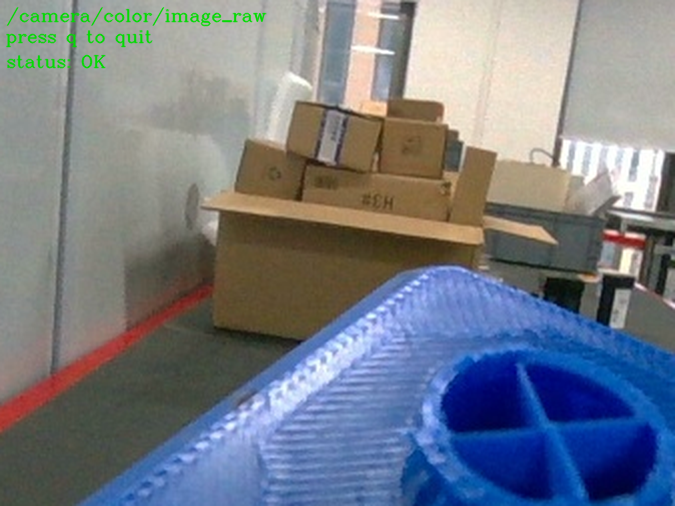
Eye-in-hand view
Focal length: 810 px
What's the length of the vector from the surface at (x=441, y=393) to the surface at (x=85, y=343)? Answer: 1242 mm
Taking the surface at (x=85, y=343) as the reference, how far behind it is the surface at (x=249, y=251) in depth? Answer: 207 mm
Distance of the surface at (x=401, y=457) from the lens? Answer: 77 mm
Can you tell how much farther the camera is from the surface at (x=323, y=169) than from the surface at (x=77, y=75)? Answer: 331 mm
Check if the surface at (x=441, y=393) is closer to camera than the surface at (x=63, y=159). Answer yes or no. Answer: yes
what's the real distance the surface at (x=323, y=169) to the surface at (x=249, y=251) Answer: 197 mm
